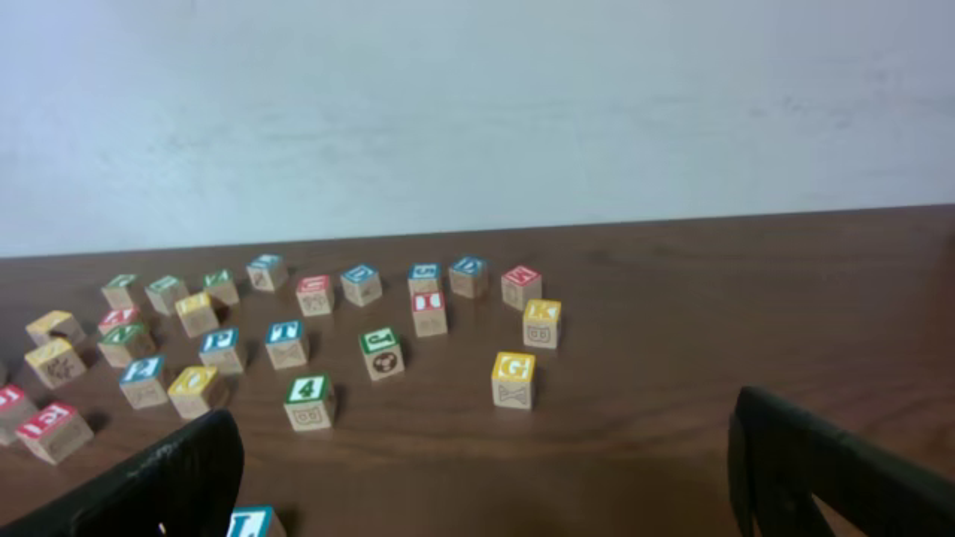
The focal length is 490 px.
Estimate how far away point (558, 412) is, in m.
0.37
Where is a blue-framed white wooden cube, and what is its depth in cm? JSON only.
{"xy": [287, 340], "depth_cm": 42.3}
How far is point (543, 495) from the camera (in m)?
0.31
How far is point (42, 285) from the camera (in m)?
0.61
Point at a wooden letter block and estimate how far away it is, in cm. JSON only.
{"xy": [512, 378], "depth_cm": 36.2}
